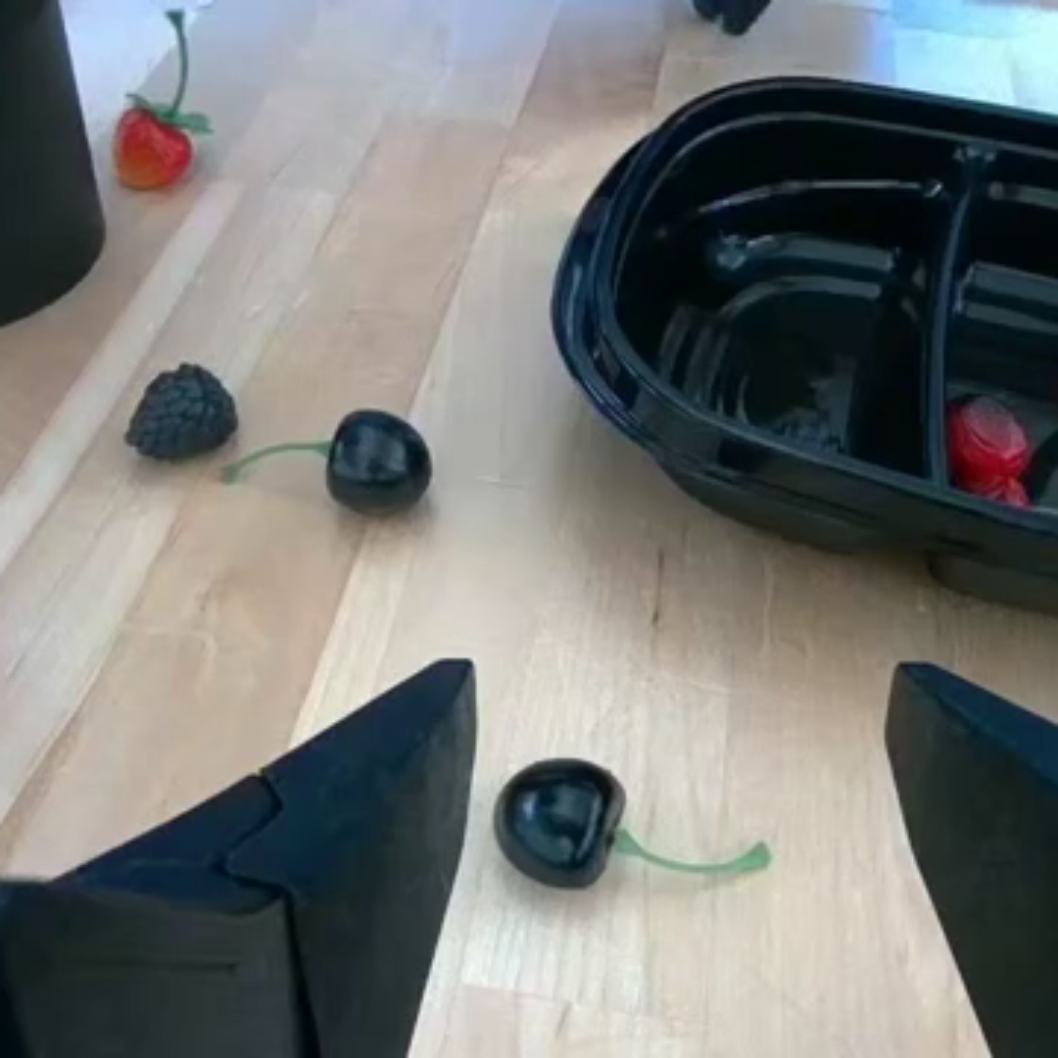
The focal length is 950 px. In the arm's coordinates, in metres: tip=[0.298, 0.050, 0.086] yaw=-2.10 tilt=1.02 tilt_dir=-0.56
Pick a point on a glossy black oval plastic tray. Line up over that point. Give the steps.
Glossy black oval plastic tray: at (833, 515)
Going straight down, the gripper lands at: (634, 941)
Offset right in the image ≈ 0.041 m
Offset up in the image ≈ 0.076 m
Image right, in the arm's axes = (cos(yaw), sin(yaw)) = (cos(-2.10), sin(-2.10)) = (-0.505, -0.863)
Image up, in the arm's axes = (-sin(yaw), cos(yaw)) = (0.863, -0.505)
Move = offset right · image right + offset up · image up = 0.041 · (-0.505, -0.863) + 0.076 · (0.863, -0.505) = (0.045, -0.074) m
New position = tip + move = (0.298, 0.050) + (0.045, -0.074) = (0.343, -0.024) m
Length of the move = √(0.045² + (-0.074)²) = 0.087 m
Lined up before moving (within 0.02 m)? 0.087 ≥ 0.02, so no
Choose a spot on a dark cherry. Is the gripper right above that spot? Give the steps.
Dark cherry: at (556, 818)
Going straight down, the gripper lands at: (634, 941)
Offset right in the image ≈ -0.015 m
Offset up in the image ≈ 0.018 m
Image right, in the arm's axes = (cos(yaw), sin(yaw)) = (cos(-2.10), sin(-2.10)) = (-0.505, -0.863)
Image up, in the arm's axes = (-sin(yaw), cos(yaw)) = (0.863, -0.505)
Move = offset right · image right + offset up · image up = -0.015 · (-0.505, -0.863) + 0.018 · (0.863, -0.505) = (0.023, 0.004) m
New position = tip + move = (0.298, 0.050) + (0.023, 0.004) = (0.321, 0.054) m
Length of the move = √(0.023² + 0.004²) = 0.023 m
Lined up (within 0.02 m)? 0.023 ≥ 0.02, so no
